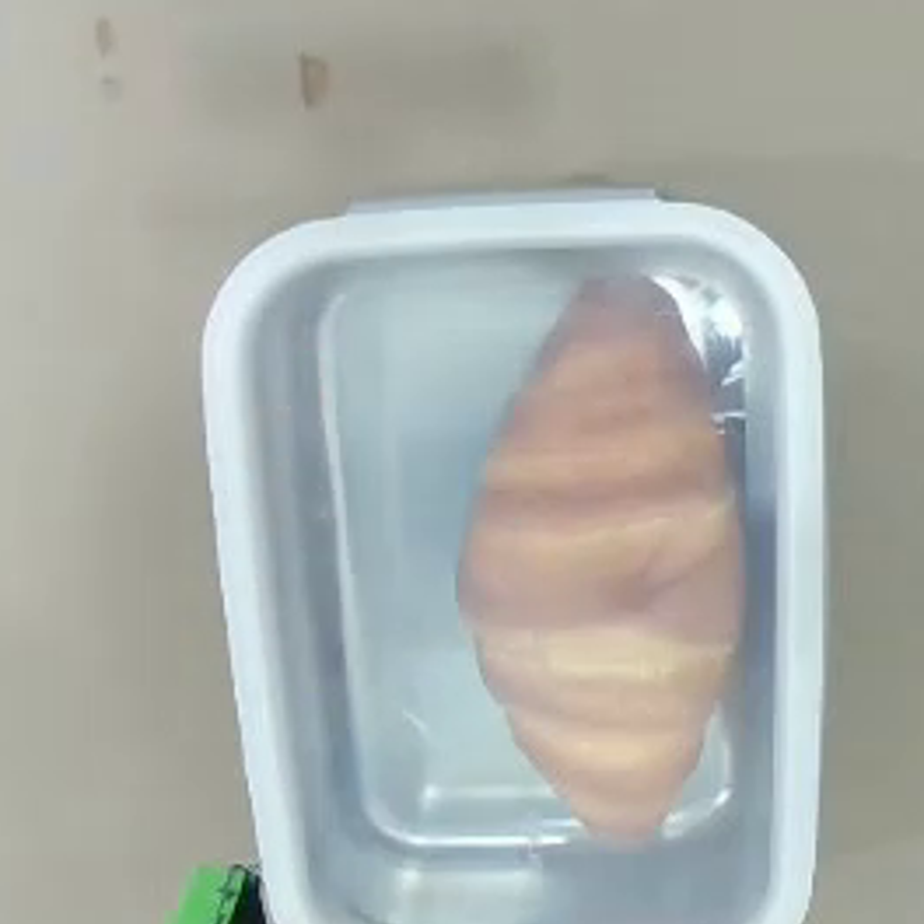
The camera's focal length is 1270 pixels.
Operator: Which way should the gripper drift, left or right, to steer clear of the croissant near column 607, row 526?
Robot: left
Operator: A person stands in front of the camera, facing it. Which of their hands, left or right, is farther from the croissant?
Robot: right
